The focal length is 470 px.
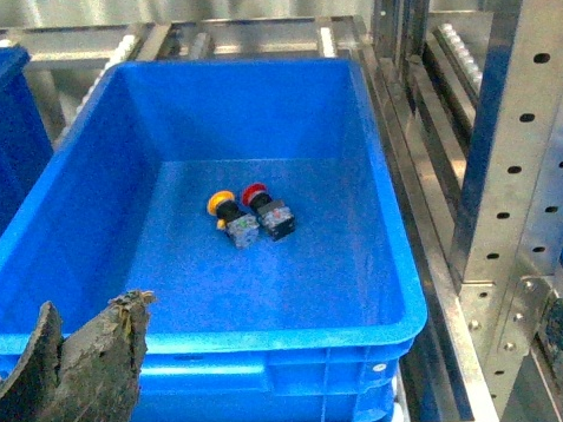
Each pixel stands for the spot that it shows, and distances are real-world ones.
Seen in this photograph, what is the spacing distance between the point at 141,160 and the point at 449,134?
1.595 feet

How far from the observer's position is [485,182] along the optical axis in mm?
381

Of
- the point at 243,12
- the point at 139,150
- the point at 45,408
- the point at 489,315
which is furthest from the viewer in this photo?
the point at 243,12

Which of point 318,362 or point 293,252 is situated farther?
point 293,252

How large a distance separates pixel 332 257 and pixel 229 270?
0.412 ft

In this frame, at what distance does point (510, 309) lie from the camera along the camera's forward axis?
483 millimetres

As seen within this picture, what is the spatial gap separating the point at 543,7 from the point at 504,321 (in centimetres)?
33.2

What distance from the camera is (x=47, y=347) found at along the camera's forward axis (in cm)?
7.8

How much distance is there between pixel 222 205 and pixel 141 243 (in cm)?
11.5

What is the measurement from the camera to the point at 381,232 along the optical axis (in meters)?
0.39

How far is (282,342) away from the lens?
30.9 cm

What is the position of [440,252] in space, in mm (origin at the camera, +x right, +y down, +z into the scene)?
(185, 49, 537)

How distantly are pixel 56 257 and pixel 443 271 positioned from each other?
39.3 centimetres

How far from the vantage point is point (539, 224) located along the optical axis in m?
0.41

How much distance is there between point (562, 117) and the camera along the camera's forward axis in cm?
33.8

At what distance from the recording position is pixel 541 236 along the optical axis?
1.389 feet

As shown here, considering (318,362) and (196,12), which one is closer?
(318,362)

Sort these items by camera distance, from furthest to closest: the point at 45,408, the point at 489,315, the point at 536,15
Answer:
1. the point at 489,315
2. the point at 536,15
3. the point at 45,408

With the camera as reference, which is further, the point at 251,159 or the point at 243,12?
the point at 243,12

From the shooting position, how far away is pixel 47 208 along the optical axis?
443 mm

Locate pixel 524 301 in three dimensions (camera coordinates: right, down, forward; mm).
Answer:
(254, 94, 476)

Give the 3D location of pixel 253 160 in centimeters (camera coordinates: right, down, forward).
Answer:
(-4.4, -7.9, 74.7)

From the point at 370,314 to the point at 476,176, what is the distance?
0.17 m
